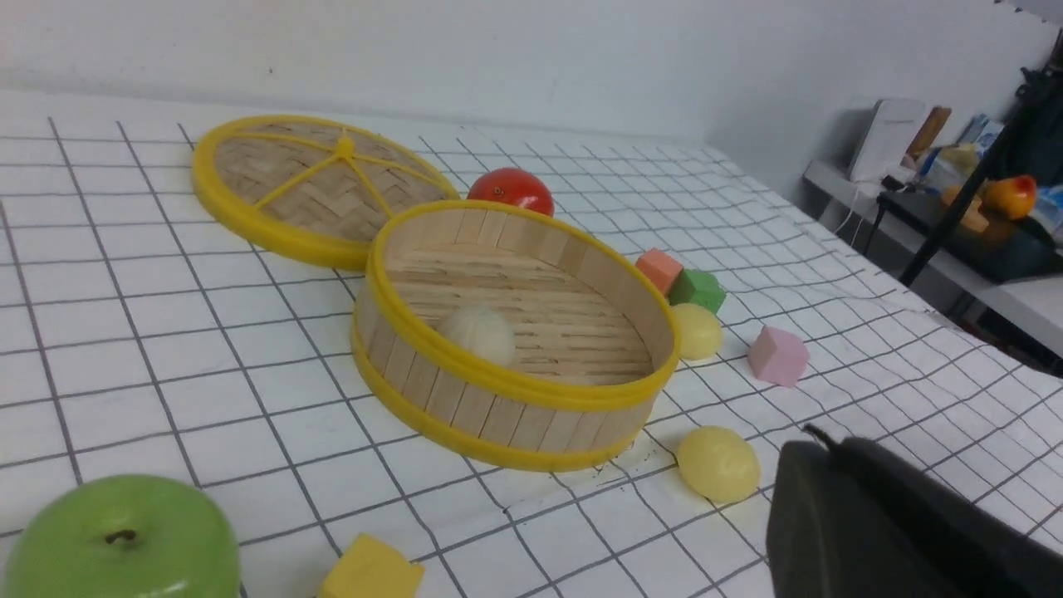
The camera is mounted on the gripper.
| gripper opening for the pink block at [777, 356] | 4.7 centimetres |
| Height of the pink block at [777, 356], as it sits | 3.5 centimetres |
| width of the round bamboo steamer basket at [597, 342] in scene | 19.8 centimetres |
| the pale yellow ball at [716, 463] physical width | 5.3 centimetres |
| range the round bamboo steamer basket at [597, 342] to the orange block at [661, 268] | 14.8 centimetres |
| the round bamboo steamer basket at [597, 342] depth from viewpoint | 53.1 centimetres |
